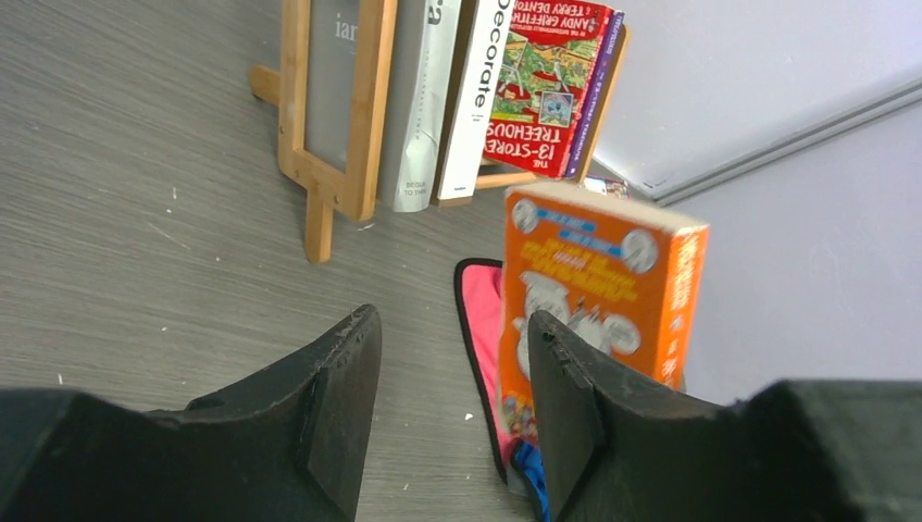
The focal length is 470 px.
Query: How far forward is the wooden rack located at <340, 189>, measured from the fingertips along where the gripper points?
[A] 32.8 centimeters [B] 22.3 centimeters
Result: B
Query: Is the target, the wooden rack located at <340, 189>, left or right of where the fingers are?
[A] right [B] left
Result: B
